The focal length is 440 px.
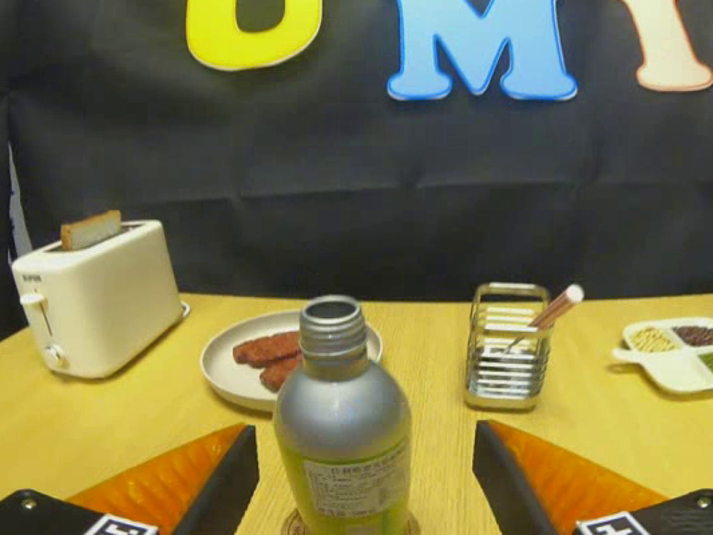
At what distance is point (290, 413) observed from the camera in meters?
0.161

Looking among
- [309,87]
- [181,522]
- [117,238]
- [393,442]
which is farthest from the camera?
[309,87]

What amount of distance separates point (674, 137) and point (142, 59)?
3.305 feet

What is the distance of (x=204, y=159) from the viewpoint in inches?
30.18

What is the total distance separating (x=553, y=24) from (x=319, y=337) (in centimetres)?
72.5

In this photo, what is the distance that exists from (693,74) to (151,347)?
98.1cm

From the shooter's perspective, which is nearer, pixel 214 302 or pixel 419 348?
pixel 419 348

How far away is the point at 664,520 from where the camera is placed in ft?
0.203

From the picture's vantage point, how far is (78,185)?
83.6cm

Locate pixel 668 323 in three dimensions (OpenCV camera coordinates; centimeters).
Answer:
(37.2, 7.9, 42.5)

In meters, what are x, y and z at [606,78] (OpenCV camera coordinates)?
(0.409, -0.357, 0.571)

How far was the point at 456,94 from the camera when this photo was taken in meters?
0.642

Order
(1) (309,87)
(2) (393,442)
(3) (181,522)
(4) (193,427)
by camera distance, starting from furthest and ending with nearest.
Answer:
(1) (309,87), (4) (193,427), (2) (393,442), (3) (181,522)

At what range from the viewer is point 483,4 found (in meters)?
0.585

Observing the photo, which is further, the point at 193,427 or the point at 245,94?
the point at 245,94

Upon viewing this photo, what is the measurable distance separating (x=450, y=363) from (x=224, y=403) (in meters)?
0.237

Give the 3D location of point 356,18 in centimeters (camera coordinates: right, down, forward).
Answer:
(-0.4, -48.8, 63.6)

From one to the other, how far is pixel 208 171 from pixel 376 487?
29.10 inches

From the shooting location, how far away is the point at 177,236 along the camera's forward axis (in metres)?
0.824

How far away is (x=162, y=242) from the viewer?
0.566 m

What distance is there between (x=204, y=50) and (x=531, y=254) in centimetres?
73.3

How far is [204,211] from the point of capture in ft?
2.614

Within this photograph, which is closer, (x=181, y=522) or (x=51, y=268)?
(x=181, y=522)
